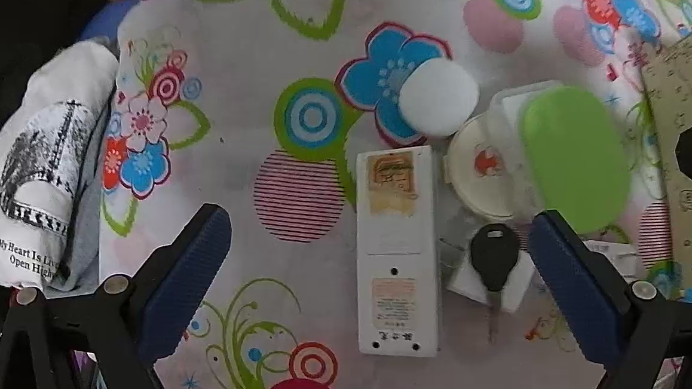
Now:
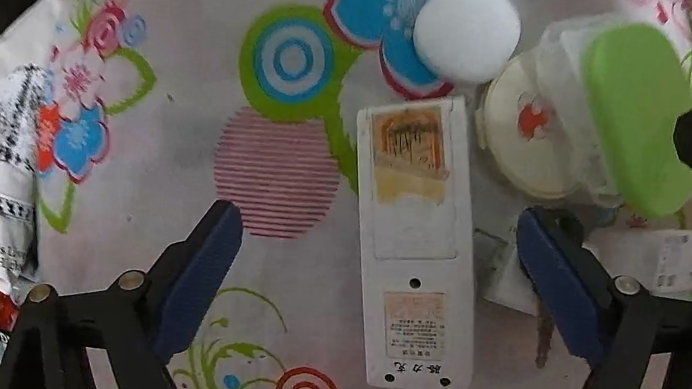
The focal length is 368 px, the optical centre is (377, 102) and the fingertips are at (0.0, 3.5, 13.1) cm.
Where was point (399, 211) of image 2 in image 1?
[383, 222]
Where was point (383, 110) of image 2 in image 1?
[375, 154]
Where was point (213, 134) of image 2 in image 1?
[254, 167]
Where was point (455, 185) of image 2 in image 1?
[421, 205]
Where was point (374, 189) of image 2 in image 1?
[368, 207]
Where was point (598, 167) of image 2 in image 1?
[531, 197]
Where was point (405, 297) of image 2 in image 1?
[387, 282]
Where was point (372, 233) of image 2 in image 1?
[365, 238]
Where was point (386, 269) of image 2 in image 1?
[374, 262]
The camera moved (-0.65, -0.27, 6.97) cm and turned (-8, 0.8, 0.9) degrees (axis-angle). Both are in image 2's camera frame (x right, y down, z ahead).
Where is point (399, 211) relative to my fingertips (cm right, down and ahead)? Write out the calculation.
Same point in image 1: (383, 222)
Lens distortion: small
With the camera's turn undone = (383, 222) rotated by (8, -0.8, -0.9) degrees = (379, 167)
Parallax in y = 167 - 211 = -44 px
Pixels from centre = 167 - 102 = 65 px
Depth = (focal length * move down - pixels from centre * move ahead) / parallax = (368 * (-0.27) - 65 * 6.97) / (-44) = (-99.36 - 453.05) / (-44) = -552.41 / (-44) = 12.6 cm
Right of the camera = (x - centre x) * depth / focal length = (399 - 377) * 12.6 / 368 = 0.8 cm
Down from the camera = (y - centre y) * depth / focal length = (211 - 102) * 12.6 / 368 = 3.7 cm
Offset = (right, down, depth) - fingertips = (0.8, 3.7, 12.6) - (0.0, 3.5, 13.1) = (0.8, 0.2, -0.5) cm
Would the fingertips close on that exact spot? yes
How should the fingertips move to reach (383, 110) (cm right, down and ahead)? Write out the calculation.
Same point in image 1: (375, 154)
Lens distortion: too large to triangulate
Depth by eye ~ 14.5 cm
Right of the camera = (x - centre x) * depth / focal length = (383 - 377) * 14.5 / 368 = 0.2 cm
Down from the camera = (y - centre y) * depth / focal length = (110 - 102) * 14.5 / 368 = 0.3 cm
Offset = (right, down, depth) - fingertips = (0.2, 0.3, 14.5) - (0.0, 3.5, 13.1) = (0.2, -3.2, 1.4) cm
Would the fingertips close on that exact spot? no
